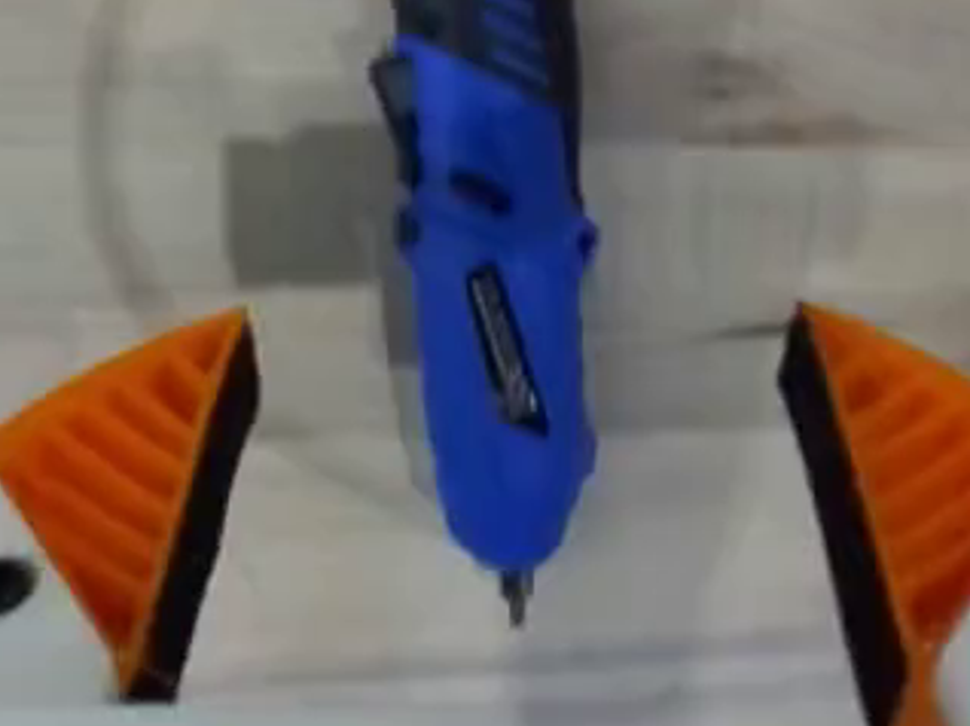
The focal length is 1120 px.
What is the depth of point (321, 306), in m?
0.327
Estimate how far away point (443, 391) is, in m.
0.300
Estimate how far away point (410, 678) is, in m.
0.370
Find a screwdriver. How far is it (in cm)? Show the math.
Location: (486, 224)
Opposite edges: (398, 228), (583, 209)
Size in pixels = √((583 − 398)² + (228 − 209)²) = 186 px
True size ≈ 4.9 cm
Distance from the camera = focal length × true size / size in pixels = 1120 × 4.9 / 186 = 29.5 cm
